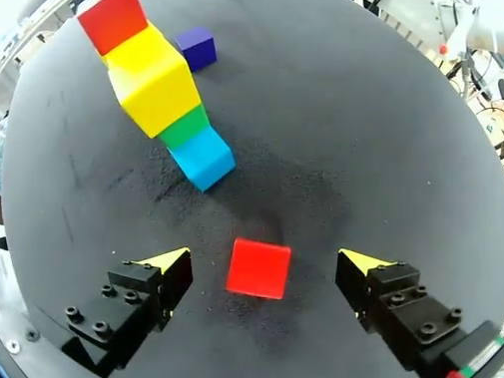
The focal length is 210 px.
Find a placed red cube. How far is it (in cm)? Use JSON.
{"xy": [119, 26], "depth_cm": 6.5}
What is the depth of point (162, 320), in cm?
6.4
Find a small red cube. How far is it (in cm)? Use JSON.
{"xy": [258, 269], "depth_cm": 10.3}
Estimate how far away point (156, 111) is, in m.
0.076
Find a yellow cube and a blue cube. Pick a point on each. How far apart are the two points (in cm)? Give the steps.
Yellow cube: at (150, 75), depth ≈ 6.7 cm
Blue cube: at (206, 158), depth ≈ 12.1 cm
Offset in the image plane ≈ 3.1 cm
Depth offset = 12.1 - 6.7 = 5.4 cm
Distance = √(offset in the image plane² + depth offset²) = √(3.1² + 5.4²) = 6.2 cm
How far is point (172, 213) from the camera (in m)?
0.140
